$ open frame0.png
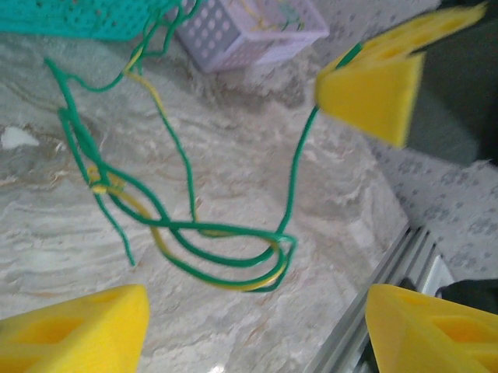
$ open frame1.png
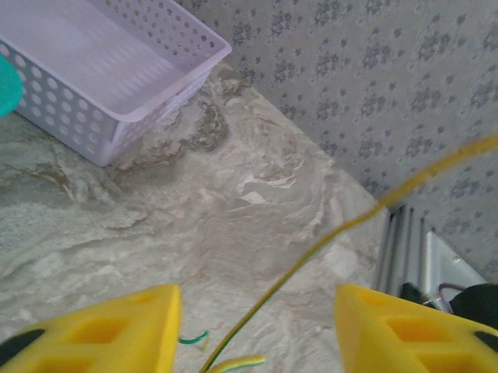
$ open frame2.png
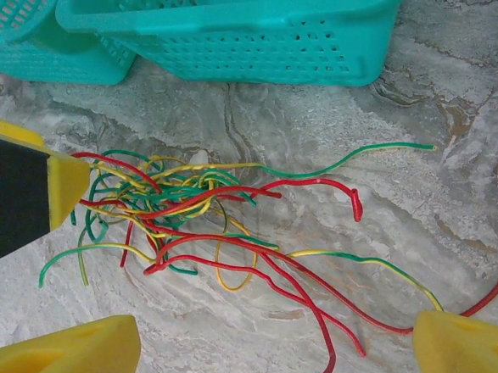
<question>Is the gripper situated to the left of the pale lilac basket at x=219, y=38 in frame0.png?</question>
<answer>nope</answer>
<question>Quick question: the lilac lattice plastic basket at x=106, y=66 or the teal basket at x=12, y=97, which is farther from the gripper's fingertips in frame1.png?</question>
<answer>the lilac lattice plastic basket</answer>
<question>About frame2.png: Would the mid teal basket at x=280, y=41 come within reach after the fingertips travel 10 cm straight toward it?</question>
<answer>nope</answer>
